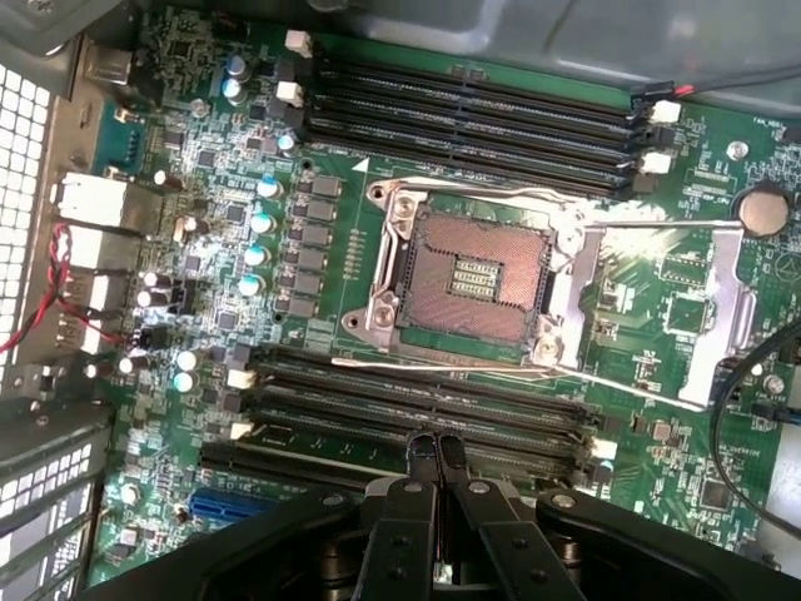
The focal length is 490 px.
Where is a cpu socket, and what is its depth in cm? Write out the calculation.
Location: (469, 276)
Endpoints: (405, 265), (541, 293)
Apparent size = sqrt((541 - 405)^2 + (293 - 265)^2) = 139 px
Actual size ≈ 5.8 cm
Distance = focal length * actual size / apparent size = 490 * 5.8 / 139 = 20.4 cm
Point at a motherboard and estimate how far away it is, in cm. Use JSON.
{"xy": [702, 376], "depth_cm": 15.2}
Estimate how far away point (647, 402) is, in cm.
21.0
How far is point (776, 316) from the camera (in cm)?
20.8
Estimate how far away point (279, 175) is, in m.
0.210
